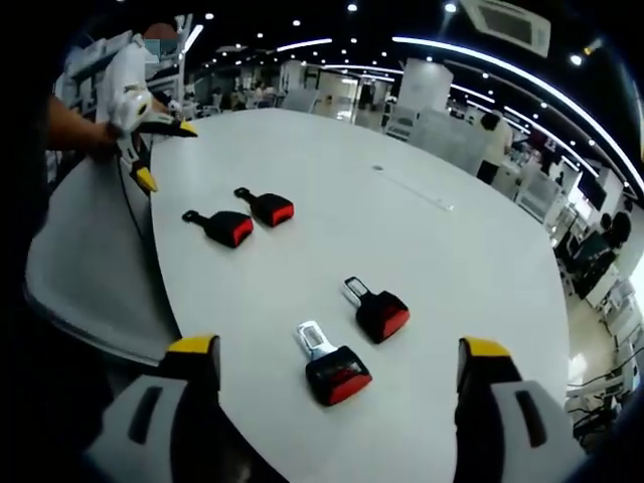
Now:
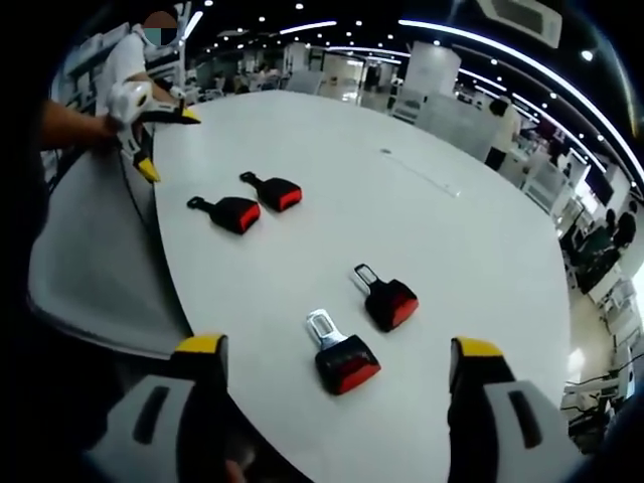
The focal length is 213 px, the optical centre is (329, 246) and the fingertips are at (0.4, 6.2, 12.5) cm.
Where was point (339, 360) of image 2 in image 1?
[329, 371]
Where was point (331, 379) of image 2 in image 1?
[322, 390]
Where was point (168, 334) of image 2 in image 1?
[159, 341]
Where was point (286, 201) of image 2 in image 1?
[278, 217]
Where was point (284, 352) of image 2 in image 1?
[275, 364]
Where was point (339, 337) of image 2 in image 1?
[329, 348]
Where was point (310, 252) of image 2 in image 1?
[301, 265]
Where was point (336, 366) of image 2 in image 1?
[327, 377]
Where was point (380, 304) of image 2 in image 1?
[371, 316]
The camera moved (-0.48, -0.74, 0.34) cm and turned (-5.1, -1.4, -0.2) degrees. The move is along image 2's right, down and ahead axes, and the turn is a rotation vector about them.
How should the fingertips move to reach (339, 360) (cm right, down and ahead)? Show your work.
Same point in image 1: (329, 371)
Lens distortion: too large to triangulate
Estimated depth ≈ 16.7 cm
Right of the camera ≈ 0.8 cm
Down from the camera ≈ 9.9 cm
Offset = (right, down, depth) - fingertips = (0.8, 9.9, 16.7) - (0.4, 6.2, 12.5) = (0.4, 3.7, 4.2) cm
Would closing now pinch that exact spot? no
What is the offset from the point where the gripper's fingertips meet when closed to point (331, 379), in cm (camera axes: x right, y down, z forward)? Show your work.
Same point in image 1: (322, 390)
Lens distortion: too large to triangulate
Estimated depth ≈ 16.0 cm
Right of the camera ≈ 0.2 cm
Down from the camera ≈ 11.6 cm
Offset = (right, down, depth) - fingertips = (0.2, 11.6, 16.0) - (0.4, 6.2, 12.5) = (-0.2, 5.4, 3.5) cm
Would closing now pinch that exact spot? no
